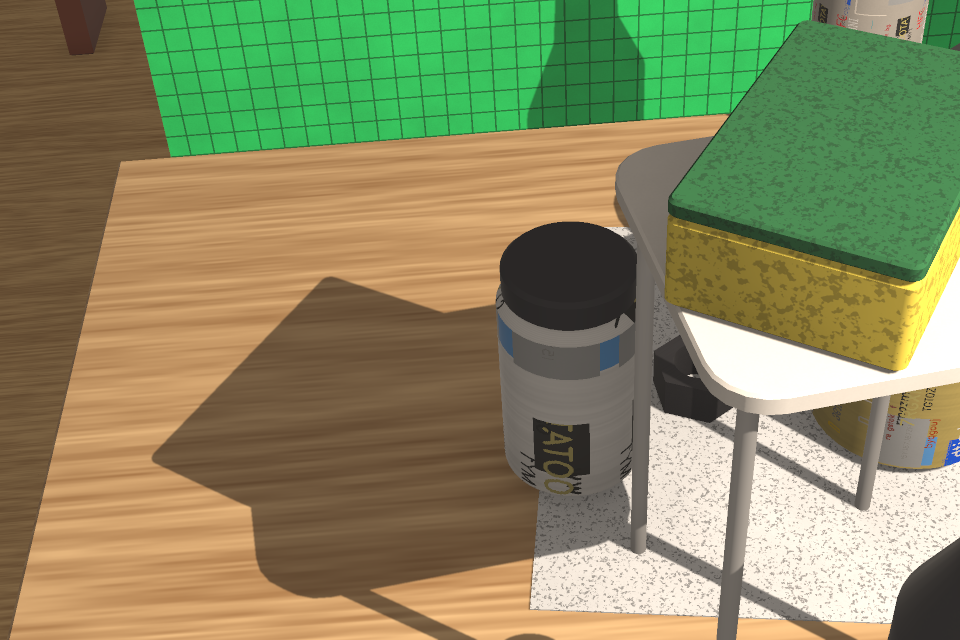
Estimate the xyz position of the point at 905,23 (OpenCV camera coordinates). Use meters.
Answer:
(0.224, -0.156, 0.747)

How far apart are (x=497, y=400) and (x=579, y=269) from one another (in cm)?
13.0

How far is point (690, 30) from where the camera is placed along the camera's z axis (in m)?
1.033

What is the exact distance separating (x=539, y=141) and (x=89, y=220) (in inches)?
65.27

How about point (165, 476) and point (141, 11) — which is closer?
point (165, 476)

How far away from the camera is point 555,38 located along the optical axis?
1.031 meters

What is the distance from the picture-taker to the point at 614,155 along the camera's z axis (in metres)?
0.841

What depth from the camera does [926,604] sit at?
1.339 ft

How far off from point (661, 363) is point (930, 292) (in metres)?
0.278

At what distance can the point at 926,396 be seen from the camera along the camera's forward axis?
0.603 meters

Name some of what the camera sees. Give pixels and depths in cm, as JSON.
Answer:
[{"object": "jar", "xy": [568, 356], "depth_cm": 57.6}]

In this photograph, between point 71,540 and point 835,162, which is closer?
point 835,162

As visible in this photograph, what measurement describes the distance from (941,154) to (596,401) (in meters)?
0.217

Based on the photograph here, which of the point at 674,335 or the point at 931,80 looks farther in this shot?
the point at 674,335

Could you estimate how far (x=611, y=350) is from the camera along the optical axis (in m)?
0.580

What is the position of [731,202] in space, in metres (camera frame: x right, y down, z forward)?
(0.071, -0.033, 0.401)

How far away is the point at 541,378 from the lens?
0.588 m

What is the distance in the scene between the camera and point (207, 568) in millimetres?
620
